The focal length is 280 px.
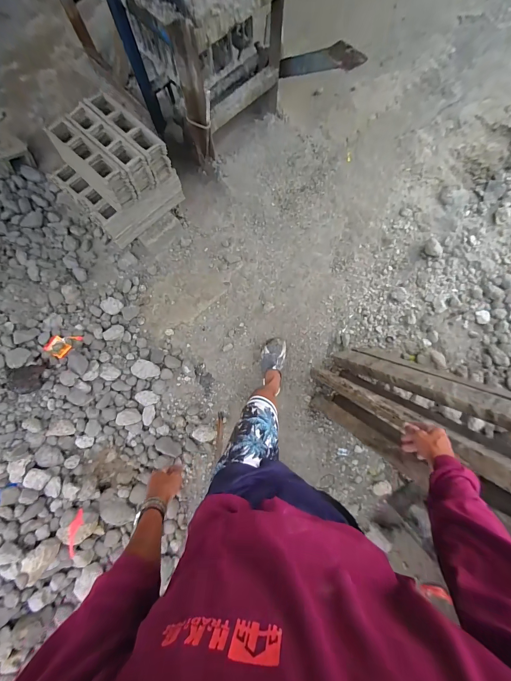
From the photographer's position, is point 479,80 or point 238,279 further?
point 479,80

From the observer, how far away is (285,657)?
7.23 inches

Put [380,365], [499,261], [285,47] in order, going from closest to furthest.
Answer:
[380,365] < [499,261] < [285,47]

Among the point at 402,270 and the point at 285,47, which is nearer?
the point at 402,270

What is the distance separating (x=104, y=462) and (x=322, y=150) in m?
1.882

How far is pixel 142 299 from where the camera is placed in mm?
1362

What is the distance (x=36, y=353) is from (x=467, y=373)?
6.306 ft

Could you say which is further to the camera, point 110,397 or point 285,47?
point 285,47

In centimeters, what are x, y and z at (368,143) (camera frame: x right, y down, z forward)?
(61.3, -106.8, 149.9)

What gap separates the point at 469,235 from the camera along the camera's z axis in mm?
1394

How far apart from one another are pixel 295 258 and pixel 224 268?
357 mm

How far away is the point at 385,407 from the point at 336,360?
0.417 m

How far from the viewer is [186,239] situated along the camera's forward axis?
1402 mm

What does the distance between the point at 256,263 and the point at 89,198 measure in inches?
30.96

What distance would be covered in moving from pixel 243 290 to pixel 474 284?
114.2 cm

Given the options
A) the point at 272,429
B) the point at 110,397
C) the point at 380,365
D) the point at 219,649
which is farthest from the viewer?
the point at 110,397

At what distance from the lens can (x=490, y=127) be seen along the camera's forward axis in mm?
1563

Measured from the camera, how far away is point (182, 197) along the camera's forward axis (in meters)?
1.341

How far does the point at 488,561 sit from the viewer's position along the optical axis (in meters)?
0.334

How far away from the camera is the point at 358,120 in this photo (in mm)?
1557

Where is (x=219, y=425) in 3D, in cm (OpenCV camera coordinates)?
(-16.9, 40.3, 129.9)

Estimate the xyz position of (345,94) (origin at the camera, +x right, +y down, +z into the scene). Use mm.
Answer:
(522, -1431, 1606)

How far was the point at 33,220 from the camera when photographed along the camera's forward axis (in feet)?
4.756
